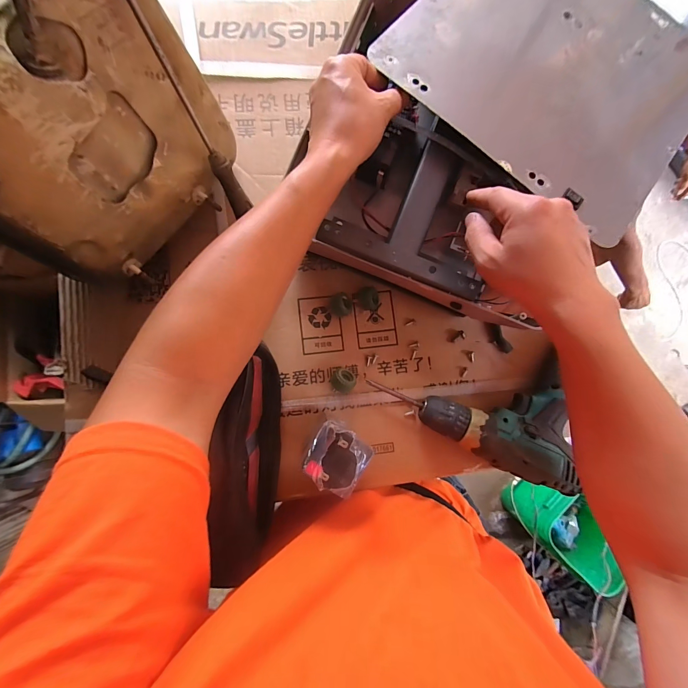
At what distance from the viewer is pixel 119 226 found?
0.279 metres

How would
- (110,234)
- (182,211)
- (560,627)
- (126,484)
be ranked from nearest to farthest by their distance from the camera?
(126,484)
(110,234)
(182,211)
(560,627)

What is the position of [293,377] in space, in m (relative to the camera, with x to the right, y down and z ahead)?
(-0.060, 0.039, 0.377)

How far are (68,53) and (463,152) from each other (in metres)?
0.338

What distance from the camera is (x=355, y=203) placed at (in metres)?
0.388

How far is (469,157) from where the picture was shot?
33.3cm

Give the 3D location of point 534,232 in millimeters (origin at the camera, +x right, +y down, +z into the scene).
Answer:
(145, -85, 243)

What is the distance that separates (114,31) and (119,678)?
1.293ft

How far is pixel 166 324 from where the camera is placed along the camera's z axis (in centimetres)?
21.5

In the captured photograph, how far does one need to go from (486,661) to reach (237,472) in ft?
0.777

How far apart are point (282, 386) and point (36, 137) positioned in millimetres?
281

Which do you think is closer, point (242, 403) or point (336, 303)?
point (242, 403)

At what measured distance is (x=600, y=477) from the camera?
0.272 meters

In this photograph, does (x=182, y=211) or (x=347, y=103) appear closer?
(x=347, y=103)

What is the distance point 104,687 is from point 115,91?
1.222ft

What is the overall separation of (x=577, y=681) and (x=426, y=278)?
0.327m

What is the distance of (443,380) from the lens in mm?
390

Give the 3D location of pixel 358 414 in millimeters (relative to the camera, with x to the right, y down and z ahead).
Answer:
(18, 84, 381)

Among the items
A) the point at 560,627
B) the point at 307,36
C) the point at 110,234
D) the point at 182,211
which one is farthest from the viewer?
the point at 560,627

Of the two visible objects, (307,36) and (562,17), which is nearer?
(562,17)

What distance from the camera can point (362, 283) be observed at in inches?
15.61

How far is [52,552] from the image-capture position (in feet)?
0.487

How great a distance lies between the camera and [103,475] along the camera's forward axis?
0.170 meters
